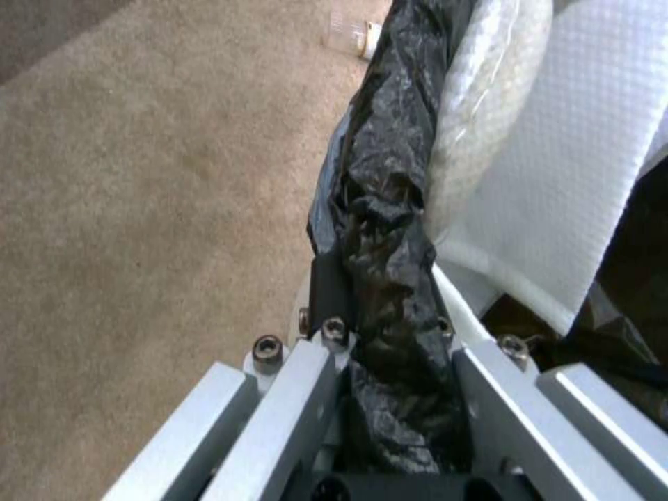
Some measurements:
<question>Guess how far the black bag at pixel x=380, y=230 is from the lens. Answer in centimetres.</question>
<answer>approx. 9.9 cm</answer>
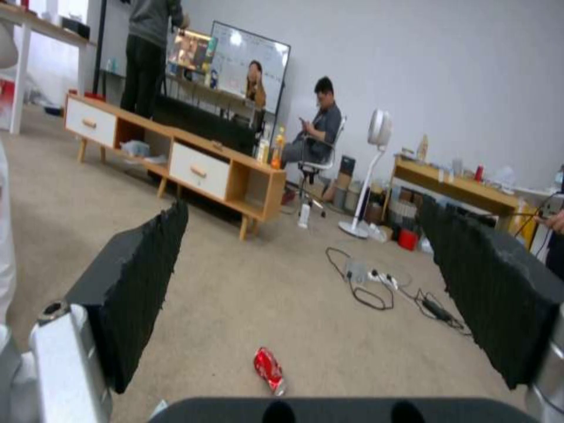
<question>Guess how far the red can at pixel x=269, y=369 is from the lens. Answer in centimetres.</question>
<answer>approx. 86.9 cm</answer>
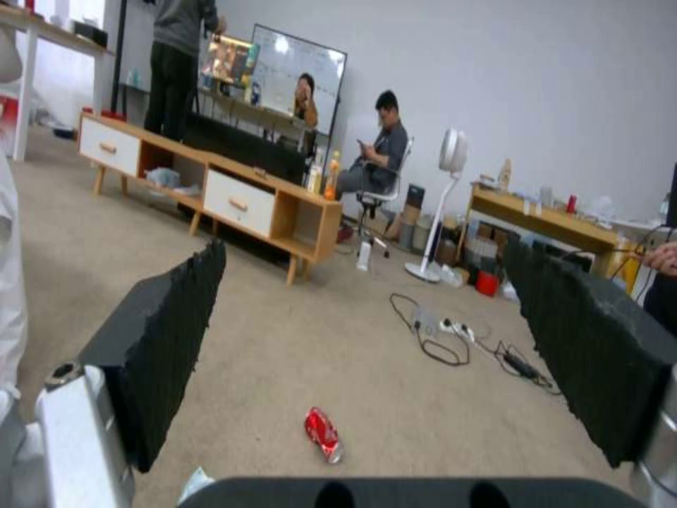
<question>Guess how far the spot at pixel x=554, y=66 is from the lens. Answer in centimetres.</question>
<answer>approx. 398.2 cm</answer>
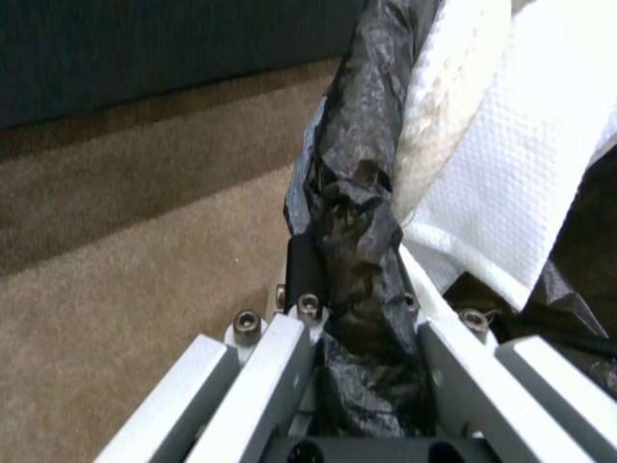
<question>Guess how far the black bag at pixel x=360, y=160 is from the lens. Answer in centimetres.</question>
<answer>approx. 9.8 cm</answer>
